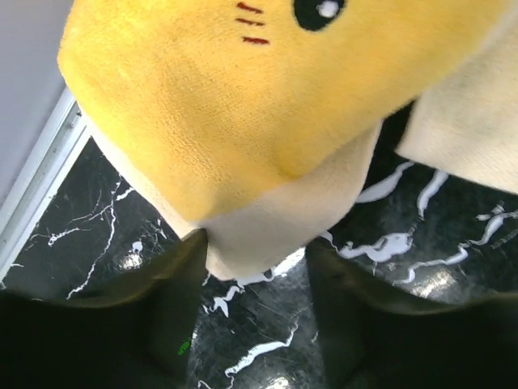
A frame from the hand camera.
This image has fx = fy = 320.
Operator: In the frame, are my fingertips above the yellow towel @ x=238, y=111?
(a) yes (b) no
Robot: b
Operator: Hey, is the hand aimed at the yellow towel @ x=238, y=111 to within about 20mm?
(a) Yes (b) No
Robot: b
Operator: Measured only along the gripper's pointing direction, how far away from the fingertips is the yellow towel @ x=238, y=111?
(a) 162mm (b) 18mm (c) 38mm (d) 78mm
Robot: b
